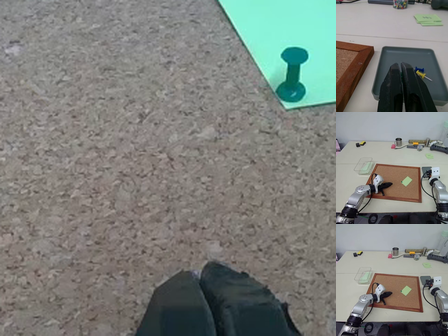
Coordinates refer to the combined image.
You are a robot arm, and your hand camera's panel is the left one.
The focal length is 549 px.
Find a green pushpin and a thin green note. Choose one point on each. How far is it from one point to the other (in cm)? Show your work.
Green pushpin: pixel (293, 72), depth ≈ 13.9 cm
Thin green note: pixel (311, 11), depth ≈ 17.4 cm
Difference in the image plane ≈ 3.4 cm
Depth difference = 17.4 - 13.9 = 3.5 cm
Distance = √(difference in the image plane² + depth difference²) = √(3.4² + 3.5²) = 4.9 cm
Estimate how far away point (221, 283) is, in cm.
9.3
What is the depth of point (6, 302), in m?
0.103
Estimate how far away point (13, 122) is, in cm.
13.3
